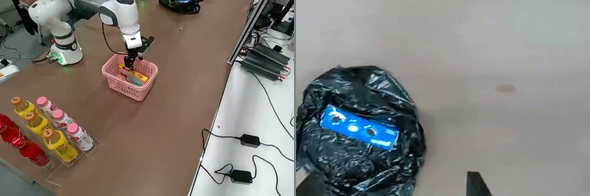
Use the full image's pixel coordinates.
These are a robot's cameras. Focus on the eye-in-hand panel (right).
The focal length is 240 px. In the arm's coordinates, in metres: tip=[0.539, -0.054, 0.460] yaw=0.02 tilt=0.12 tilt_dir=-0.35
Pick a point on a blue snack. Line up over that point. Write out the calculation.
Blue snack: pixel (359, 128)
Where the gripper would land: (390, 88)
Offset right in the image ≈ -0.074 m
Offset up in the image ≈ -0.088 m
Image right, in the arm's axes = (cos(yaw), sin(yaw)) = (cos(0.02), sin(0.02)) = (1.000, 0.020)
Image up, in the arm's axes = (-sin(yaw), cos(yaw)) = (-0.020, 1.000)
Move = offset right × image right + offset up × image up = -0.074 × (1.000, 0.020) + (-0.088) × (-0.020, 1.000) = (-0.072, -0.089) m
Goal = tip + move = (0.539, -0.054) + (-0.072, -0.089) = (0.467, -0.143) m
Length of the move = √((-0.072)² + (-0.089)²) = 0.114 m
Lined up to begin with (within 0.02 m)? 0.114 ≥ 0.02, so no
